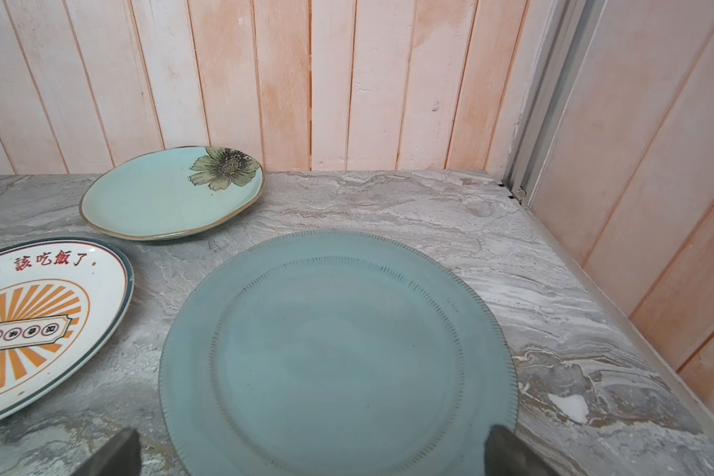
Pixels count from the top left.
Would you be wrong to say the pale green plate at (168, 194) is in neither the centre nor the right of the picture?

no

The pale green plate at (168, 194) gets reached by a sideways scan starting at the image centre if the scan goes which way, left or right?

left

